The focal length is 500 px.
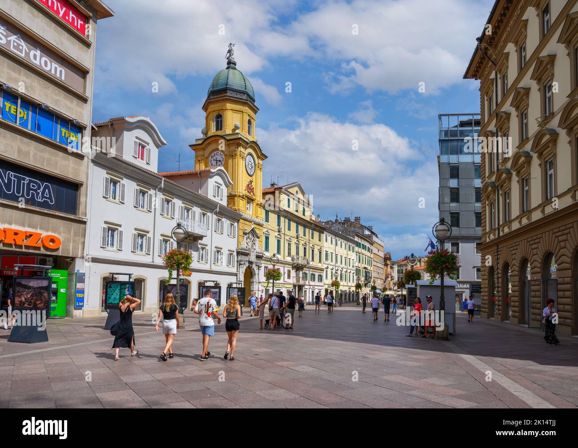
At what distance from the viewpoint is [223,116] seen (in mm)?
54500

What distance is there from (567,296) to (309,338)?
10.3m

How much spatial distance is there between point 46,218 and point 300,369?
770 inches

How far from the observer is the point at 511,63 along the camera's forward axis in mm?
28250

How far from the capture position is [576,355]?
45.4 ft

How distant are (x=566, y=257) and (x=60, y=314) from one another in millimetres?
24087

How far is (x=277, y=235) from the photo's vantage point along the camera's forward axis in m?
62.0

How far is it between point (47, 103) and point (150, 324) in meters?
12.7

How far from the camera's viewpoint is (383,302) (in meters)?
30.8

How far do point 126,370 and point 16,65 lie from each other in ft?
65.5

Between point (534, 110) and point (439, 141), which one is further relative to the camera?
point (439, 141)

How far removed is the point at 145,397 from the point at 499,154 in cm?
2859

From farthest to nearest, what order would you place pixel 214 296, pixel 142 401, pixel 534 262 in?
1. pixel 214 296
2. pixel 534 262
3. pixel 142 401

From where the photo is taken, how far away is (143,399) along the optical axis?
783 cm

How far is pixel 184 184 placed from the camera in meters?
45.8

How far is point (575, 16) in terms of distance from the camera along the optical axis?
60.6 ft

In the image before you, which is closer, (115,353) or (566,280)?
(115,353)

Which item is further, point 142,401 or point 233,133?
point 233,133

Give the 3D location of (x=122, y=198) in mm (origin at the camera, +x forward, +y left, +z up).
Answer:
(31859, 10500, 1645)

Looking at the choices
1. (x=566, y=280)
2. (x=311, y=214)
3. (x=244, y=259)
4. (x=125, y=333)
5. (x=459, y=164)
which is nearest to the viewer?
(x=125, y=333)

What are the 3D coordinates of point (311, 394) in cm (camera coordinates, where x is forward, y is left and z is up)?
(838, -38, -283)

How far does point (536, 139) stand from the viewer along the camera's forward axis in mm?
22672

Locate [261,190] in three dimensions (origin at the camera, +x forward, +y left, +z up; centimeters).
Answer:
(5797, 320, 381)
